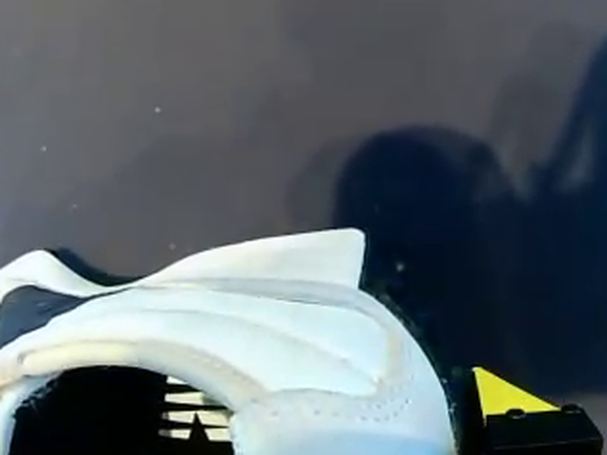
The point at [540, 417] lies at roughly 0.074 m from the camera.
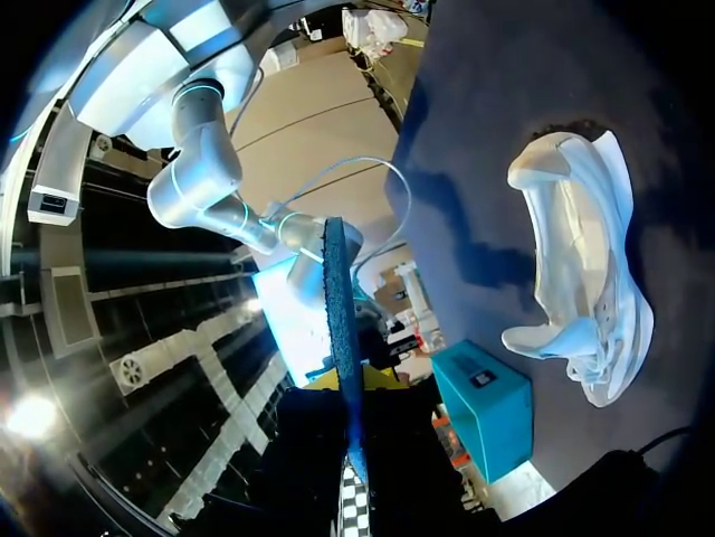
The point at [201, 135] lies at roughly 0.290 m from the camera.
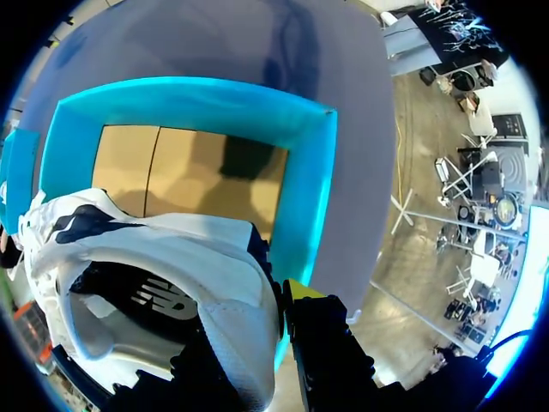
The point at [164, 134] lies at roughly 0.232 m from the camera.
